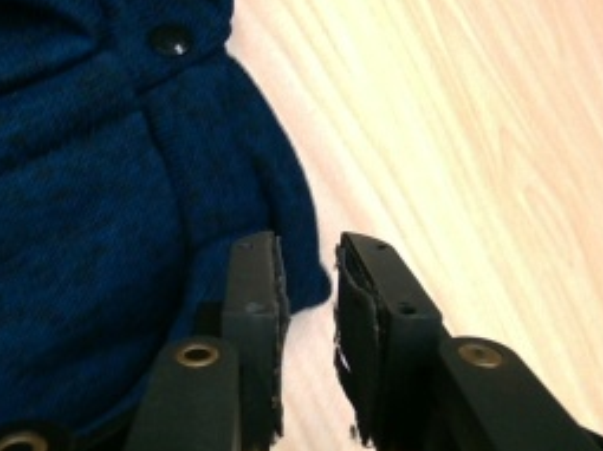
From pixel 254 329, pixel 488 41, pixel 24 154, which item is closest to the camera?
pixel 254 329

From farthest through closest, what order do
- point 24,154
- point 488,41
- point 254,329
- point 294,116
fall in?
point 488,41
point 294,116
point 24,154
point 254,329

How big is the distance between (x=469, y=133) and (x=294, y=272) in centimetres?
10.3

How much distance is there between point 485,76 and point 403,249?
0.089 metres

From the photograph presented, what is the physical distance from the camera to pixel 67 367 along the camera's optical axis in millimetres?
119

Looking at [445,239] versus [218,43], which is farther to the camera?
[445,239]

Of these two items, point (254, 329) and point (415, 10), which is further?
point (415, 10)

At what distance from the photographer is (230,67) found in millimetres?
156

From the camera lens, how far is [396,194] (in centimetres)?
19.7

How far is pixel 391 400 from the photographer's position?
0.255 feet

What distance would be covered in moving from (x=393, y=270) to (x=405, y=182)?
0.116 meters

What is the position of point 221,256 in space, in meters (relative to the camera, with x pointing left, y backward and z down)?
(0.020, -0.126, 0.008)

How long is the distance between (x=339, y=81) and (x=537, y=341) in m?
0.128

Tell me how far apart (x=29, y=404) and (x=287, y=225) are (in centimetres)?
8.4

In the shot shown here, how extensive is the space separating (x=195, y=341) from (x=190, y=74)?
9.6cm

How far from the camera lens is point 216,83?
0.490 ft

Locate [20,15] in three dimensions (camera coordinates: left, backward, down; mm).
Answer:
(76, -134, -57)

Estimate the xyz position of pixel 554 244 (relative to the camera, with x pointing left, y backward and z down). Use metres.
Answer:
(-0.105, -0.222, 0.008)

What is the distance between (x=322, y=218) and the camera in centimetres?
18.4

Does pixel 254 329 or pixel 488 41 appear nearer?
pixel 254 329

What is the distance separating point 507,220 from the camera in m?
0.215

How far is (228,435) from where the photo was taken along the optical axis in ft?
0.181

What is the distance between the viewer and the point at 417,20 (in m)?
0.218
